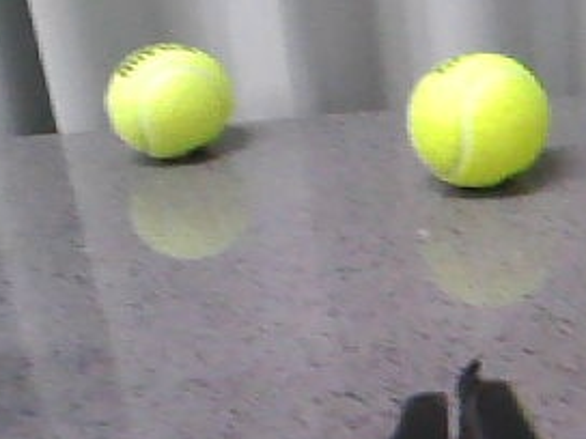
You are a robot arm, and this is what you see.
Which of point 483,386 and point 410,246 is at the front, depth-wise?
point 483,386
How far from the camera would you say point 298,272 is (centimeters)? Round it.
45 centimetres
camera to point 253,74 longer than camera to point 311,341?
yes
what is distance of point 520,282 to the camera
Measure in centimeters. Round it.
40 centimetres
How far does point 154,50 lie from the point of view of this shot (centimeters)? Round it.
61 centimetres
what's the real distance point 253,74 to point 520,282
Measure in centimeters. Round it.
32 centimetres
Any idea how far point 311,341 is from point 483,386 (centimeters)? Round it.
28 centimetres
